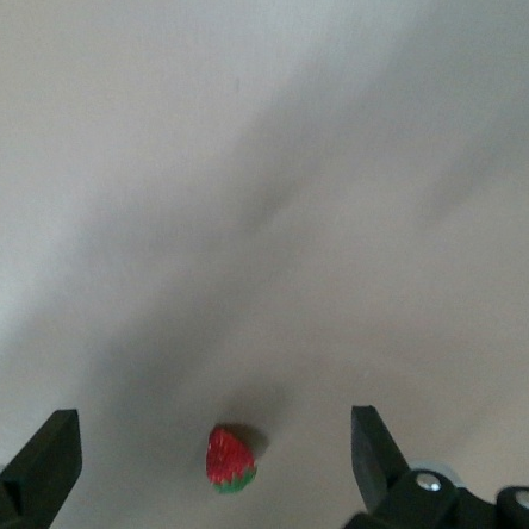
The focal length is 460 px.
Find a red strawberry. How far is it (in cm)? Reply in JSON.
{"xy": [232, 468], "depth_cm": 28.4}
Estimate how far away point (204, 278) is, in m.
0.271
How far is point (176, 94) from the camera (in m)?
0.243
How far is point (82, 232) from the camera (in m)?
0.265
